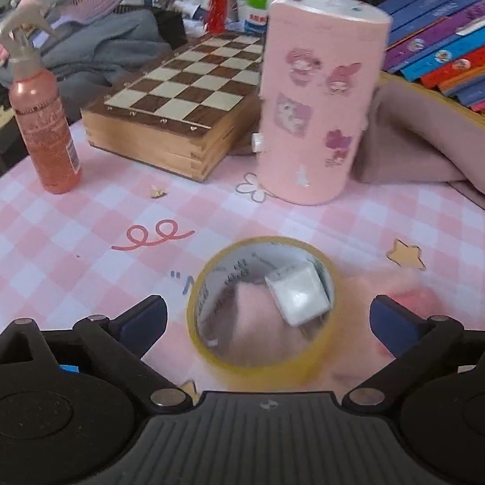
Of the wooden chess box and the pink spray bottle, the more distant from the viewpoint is the wooden chess box.
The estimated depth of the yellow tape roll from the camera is 19.5 centimetres.
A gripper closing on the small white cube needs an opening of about 2.8 centimetres.
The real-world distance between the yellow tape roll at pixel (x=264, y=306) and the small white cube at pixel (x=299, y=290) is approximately 2.7 centimetres.
